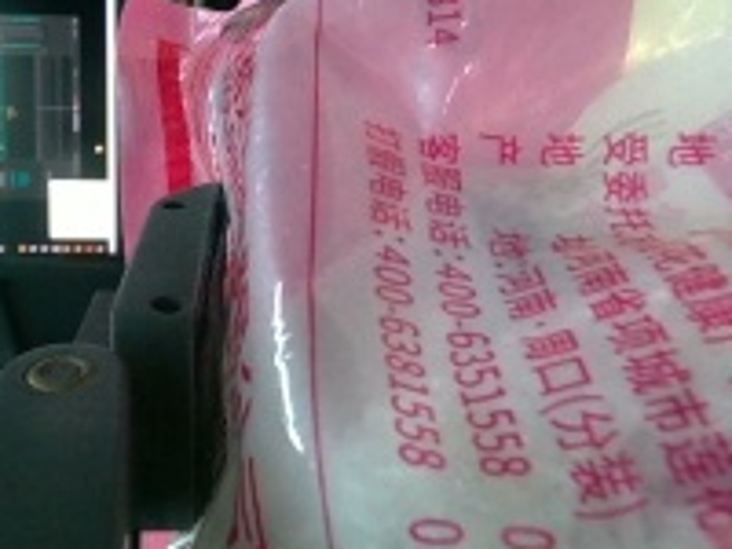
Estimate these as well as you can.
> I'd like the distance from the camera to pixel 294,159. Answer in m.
About 0.091 meters from the camera.
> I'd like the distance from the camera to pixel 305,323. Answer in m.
About 0.081 meters from the camera.
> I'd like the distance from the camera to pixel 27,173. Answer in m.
About 1.637 meters from the camera.
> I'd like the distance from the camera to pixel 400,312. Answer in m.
About 0.084 meters from the camera.
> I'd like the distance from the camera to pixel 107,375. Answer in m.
About 0.071 meters from the camera.
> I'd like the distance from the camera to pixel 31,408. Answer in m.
About 0.065 meters from the camera.
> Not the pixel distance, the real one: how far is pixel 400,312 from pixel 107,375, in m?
roughly 0.031 meters
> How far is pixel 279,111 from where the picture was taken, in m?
The depth is 0.093 meters.
